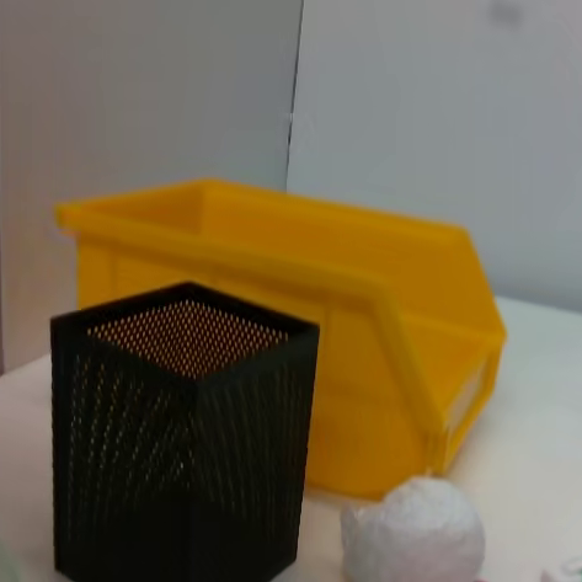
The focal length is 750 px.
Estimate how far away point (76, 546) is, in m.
0.32
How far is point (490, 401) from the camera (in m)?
0.57
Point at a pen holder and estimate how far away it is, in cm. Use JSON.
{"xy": [185, 447], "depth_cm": 27.0}
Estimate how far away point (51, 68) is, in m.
0.47
